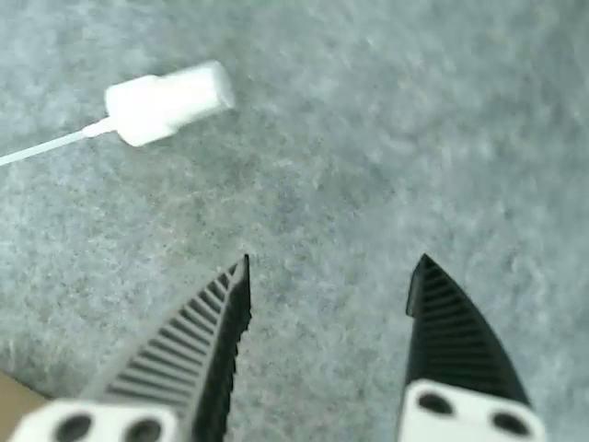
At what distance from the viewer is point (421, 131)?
0.152m

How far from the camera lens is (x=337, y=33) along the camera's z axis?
157 millimetres

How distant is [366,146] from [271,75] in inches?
1.86

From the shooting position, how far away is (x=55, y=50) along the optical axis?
186mm

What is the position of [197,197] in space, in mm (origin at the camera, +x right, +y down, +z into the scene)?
(-41, -11, 174)

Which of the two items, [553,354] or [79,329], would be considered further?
[79,329]

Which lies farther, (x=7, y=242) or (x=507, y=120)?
(x=7, y=242)

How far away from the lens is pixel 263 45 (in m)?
0.163

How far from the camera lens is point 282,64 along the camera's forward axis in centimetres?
16.2

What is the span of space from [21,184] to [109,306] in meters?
0.072

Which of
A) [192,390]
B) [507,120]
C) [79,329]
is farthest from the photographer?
[79,329]

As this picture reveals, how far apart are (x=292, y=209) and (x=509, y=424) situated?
0.354ft

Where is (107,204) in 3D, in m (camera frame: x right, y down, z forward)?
(-0.083, -0.008, 0.184)

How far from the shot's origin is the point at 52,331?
19.5 centimetres

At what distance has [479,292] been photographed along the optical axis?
5.94 inches

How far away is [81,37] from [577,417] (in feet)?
0.811

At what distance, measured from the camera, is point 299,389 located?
0.554ft

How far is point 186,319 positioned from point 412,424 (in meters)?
0.057

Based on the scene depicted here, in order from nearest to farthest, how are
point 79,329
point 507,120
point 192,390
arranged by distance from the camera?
point 192,390, point 507,120, point 79,329

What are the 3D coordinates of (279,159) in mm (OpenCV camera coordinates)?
(-6, -26, 165)

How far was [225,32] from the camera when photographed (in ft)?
0.546
